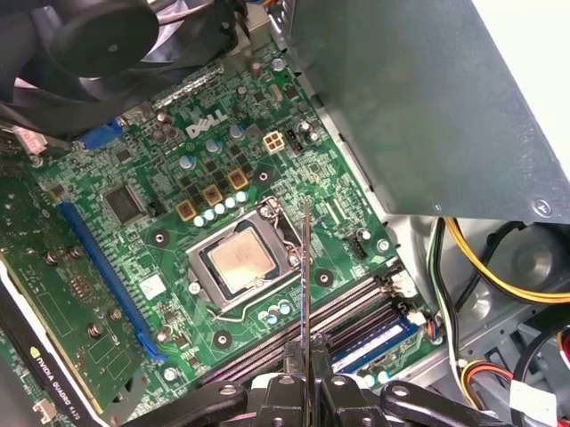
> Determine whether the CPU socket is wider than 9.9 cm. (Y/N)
N.
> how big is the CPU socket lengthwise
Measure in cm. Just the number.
6.7
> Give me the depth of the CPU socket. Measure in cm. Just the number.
21.8
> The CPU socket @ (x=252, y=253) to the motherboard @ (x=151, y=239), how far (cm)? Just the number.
6.4
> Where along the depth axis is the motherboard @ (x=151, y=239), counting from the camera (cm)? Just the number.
22.0
